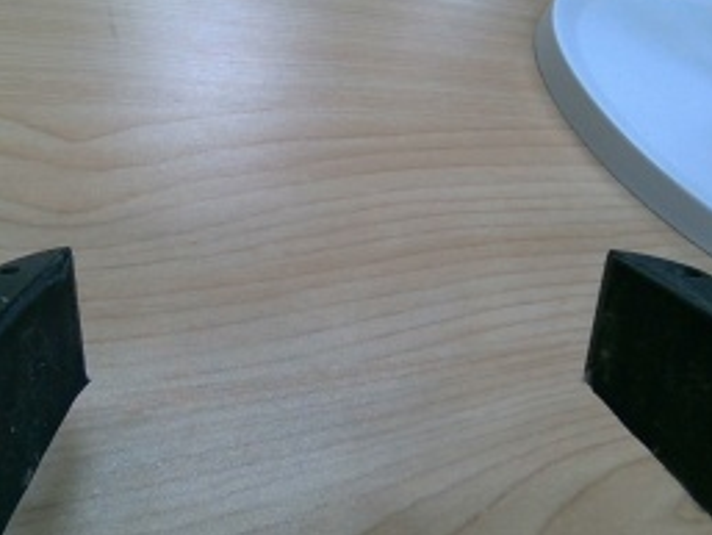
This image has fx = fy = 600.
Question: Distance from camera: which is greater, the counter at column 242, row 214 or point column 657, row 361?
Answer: the counter at column 242, row 214

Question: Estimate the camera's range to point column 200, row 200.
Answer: 15.4 cm

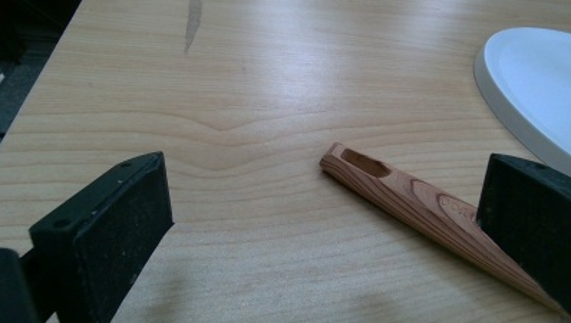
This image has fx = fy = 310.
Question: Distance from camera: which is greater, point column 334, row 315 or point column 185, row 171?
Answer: point column 185, row 171

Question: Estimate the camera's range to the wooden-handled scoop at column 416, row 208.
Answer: 13.1 cm

